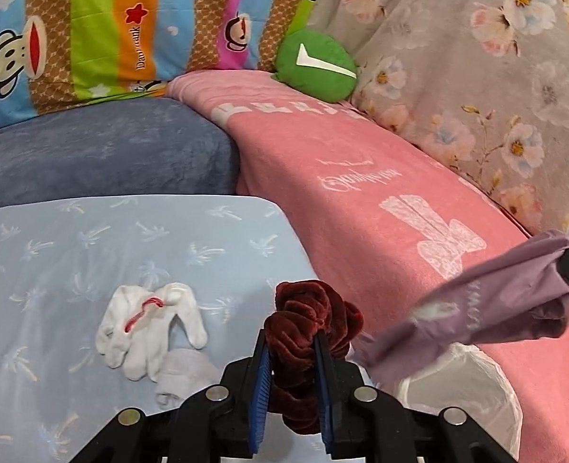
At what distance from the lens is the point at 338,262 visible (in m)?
0.534

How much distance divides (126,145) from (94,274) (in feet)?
1.288

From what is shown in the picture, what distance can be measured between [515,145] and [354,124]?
557 mm

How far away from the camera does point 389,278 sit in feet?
1.503

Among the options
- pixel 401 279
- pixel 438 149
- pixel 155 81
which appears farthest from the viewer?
pixel 438 149

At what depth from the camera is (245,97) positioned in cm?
81.7

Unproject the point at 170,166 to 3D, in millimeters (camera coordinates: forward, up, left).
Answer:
(630, 153, 262)

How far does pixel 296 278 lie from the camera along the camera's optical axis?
39.6 centimetres

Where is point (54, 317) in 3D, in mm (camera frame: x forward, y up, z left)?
(243, -87, 260)

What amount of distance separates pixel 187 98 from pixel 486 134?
0.981 m

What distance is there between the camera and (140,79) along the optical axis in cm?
76.9

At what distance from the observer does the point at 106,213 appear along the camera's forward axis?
0.384 metres

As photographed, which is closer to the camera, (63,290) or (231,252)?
(63,290)

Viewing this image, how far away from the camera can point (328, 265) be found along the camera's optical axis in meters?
0.556

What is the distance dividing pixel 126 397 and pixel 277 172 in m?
0.504

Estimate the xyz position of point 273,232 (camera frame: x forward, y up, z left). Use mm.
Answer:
(459, -1, 17)

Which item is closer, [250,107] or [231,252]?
[231,252]

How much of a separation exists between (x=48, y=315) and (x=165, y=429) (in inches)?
11.81

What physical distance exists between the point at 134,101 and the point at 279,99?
473mm

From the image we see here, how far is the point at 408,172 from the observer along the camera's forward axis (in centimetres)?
73.9

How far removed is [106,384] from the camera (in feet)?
0.706

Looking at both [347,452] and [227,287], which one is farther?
[227,287]

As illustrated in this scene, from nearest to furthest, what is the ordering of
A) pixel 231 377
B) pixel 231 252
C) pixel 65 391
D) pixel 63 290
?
pixel 231 377 < pixel 65 391 < pixel 63 290 < pixel 231 252
